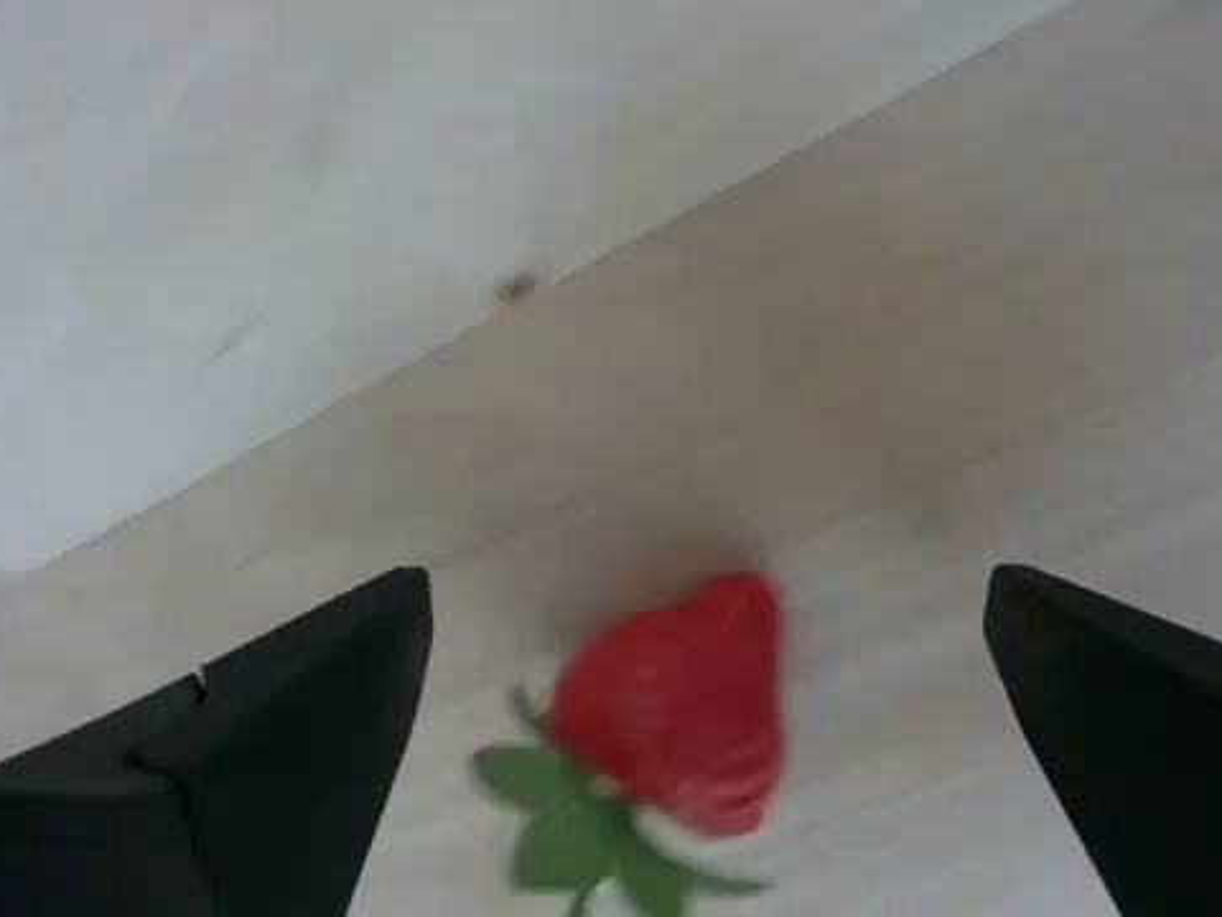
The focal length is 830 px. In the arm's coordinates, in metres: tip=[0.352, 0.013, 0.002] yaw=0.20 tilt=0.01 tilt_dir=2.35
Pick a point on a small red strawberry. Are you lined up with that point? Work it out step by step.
Small red strawberry: at (675, 701)
Going straight down, the gripper lands at: (714, 581)
Gap right in the image ≈ -0.006 m
Gap up in the image ≈ -0.015 m
Image right, in the arm's axes = (cos(yaw), sin(yaw)) = (cos(0.20), sin(0.20)) = (0.980, 0.199)
Image up, in the arm's axes = (-sin(yaw), cos(yaw)) = (-0.199, 0.980)
Move = gap right · image right + gap up · image up = -0.006 · (0.980, 0.199) + (-0.015) · (-0.199, 0.980) = (-0.003, -0.016) m
Goal = tip + move = (0.352, 0.013) + (-0.003, -0.016) = (0.349, -0.003) m
Distance to move = √((-0.003)² + (-0.016)²) = 0.016 m
Lined up (within 0.02 m)? 0.016 < 0.02, so yes
